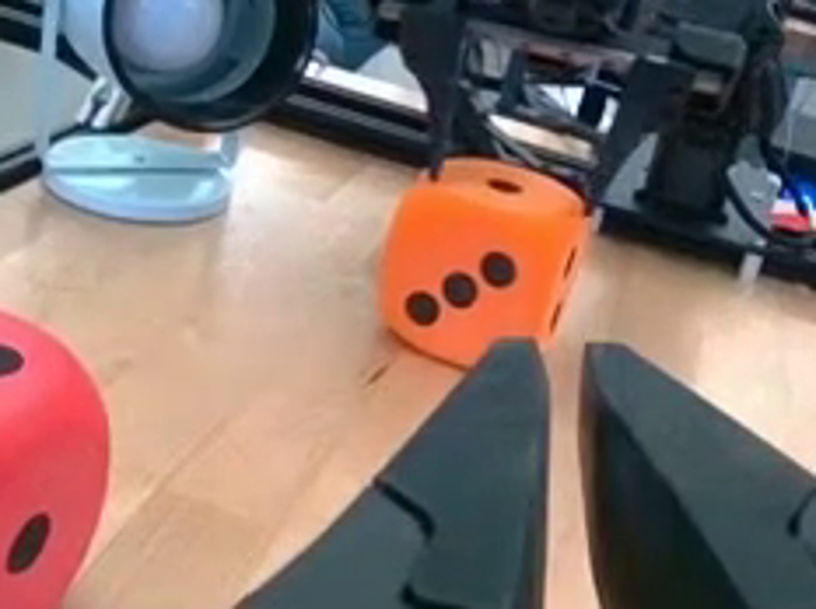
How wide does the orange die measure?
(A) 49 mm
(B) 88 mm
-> B
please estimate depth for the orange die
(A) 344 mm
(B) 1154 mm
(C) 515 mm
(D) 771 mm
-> C
